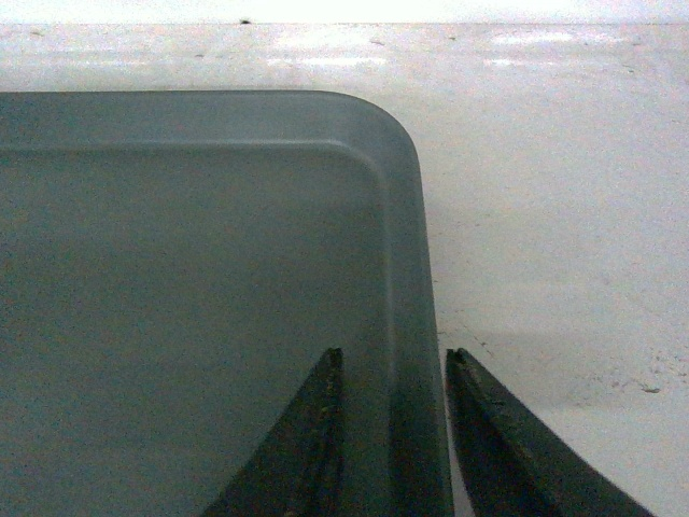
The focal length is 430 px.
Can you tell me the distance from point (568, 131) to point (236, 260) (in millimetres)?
140

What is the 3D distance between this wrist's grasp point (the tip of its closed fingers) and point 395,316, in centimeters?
2.6

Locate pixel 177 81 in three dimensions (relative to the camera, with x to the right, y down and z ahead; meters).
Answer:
(-0.079, -0.084, 0.194)

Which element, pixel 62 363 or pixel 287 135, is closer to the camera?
pixel 62 363

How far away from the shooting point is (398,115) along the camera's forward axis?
175 mm

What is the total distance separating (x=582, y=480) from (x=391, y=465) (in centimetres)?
4.0

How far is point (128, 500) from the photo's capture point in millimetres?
90

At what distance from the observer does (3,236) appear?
5.49 inches

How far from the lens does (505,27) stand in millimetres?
215

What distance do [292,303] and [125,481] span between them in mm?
58

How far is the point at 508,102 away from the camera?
7.23 inches

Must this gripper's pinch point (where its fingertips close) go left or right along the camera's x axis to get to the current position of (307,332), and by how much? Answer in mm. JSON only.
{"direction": "left", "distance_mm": 21}

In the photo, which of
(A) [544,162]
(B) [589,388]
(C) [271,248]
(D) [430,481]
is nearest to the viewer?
(D) [430,481]

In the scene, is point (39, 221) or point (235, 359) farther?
point (39, 221)

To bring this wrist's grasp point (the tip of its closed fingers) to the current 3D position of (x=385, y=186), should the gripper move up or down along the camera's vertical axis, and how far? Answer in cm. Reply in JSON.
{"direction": "up", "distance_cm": 5.2}

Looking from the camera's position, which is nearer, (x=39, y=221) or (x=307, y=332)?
(x=307, y=332)

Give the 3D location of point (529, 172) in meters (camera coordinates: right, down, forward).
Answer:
(0.065, -0.034, 0.158)

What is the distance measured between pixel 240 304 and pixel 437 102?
121 millimetres

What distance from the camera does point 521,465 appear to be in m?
0.07

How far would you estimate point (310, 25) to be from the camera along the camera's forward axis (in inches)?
8.50

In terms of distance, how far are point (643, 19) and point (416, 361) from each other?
0.23 m

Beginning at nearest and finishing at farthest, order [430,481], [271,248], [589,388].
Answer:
1. [430,481]
2. [589,388]
3. [271,248]

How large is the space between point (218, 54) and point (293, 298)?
0.475ft

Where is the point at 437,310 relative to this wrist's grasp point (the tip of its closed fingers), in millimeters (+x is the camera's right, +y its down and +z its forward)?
(14, -11, 16)

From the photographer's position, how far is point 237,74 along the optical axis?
196mm

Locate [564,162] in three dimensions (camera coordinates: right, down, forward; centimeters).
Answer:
(8.0, -3.9, 16.2)

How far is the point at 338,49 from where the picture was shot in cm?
20.5
